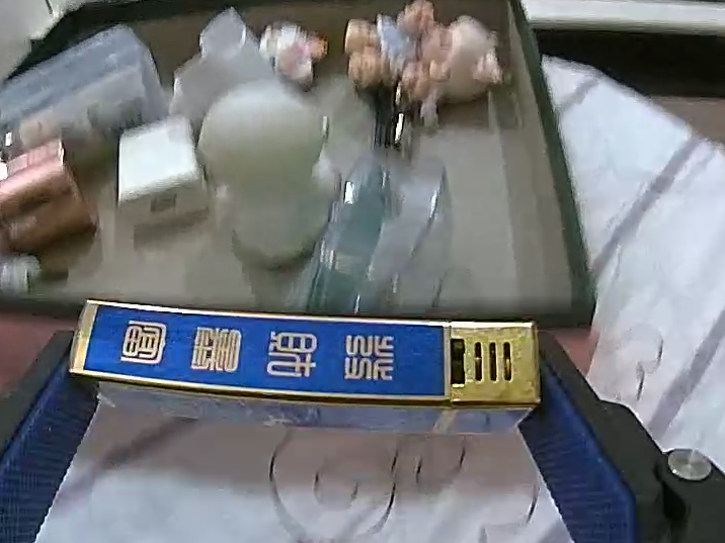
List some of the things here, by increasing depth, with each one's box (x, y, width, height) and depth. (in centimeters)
1. clear plastic container: [295, 150, 157, 164]; 19.5 cm
2. white figurine: [198, 78, 140, 187]; 23.2 cm
3. white small box: [117, 116, 92, 108]; 27.9 cm
4. clear plastic container: [171, 8, 104, 122]; 29.8 cm
5. white figurine: [259, 22, 68, 66]; 34.4 cm

